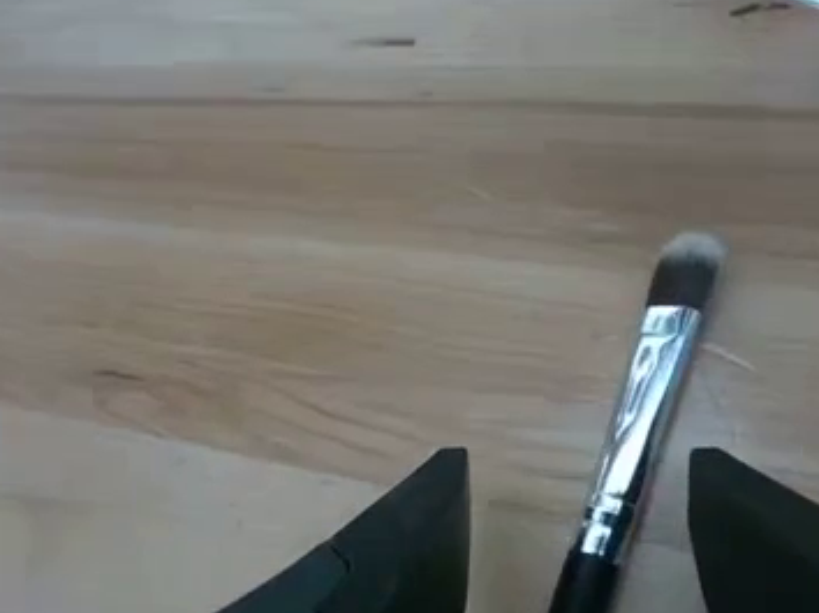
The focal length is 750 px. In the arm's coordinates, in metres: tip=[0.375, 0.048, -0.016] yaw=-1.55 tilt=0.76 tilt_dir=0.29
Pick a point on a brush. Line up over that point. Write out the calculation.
Brush: pixel (688, 262)
Spot straight below the gripper: (582, 474)
Offset right in the picture: about 0.018 m
Offset up in the picture: about 0.030 m
Picture right, in the arm's axes = (cos(yaw), sin(yaw)) = (cos(-1.55), sin(-1.55)) = (0.021, -1.000)
Picture up, in the arm's axes = (-sin(yaw), cos(yaw)) = (1.000, 0.021)
Move = offset right * picture right + offset up * picture up = 0.018 * (0.021, -1.000) + 0.030 * (1.000, 0.021) = (0.030, -0.017) m
Goal = tip + move = (0.375, 0.048) + (0.030, -0.017) = (0.405, 0.031) m
Distance to move = sqrt(0.030^2 + (-0.017)^2) = 0.034 m
Lined up before the move (within 0.02 m)? 0.034 >= 0.02, so no
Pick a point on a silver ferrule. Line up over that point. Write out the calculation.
Silver ferrule: pixel (669, 322)
Spot straight below the gripper: (582, 474)
Offset right in the picture: about 0.014 m
Offset up in the picture: about 0.020 m
Picture right, in the arm's axes = (cos(yaw), sin(yaw)) = (cos(-1.55), sin(-1.55)) = (0.021, -1.000)
Picture up, in the arm's axes = (-sin(yaw), cos(yaw)) = (1.000, 0.021)
Move = offset right * picture right + offset up * picture up = 0.014 * (0.021, -1.000) + 0.020 * (1.000, 0.021) = (0.020, -0.014) m
Goal = tip + move = (0.375, 0.048) + (0.020, -0.014) = (0.395, 0.034) m
Distance to move = sqrt(0.020^2 + (-0.014)^2) = 0.024 m
Lined up before the move (within 0.02 m)? 0.024 >= 0.02, so no
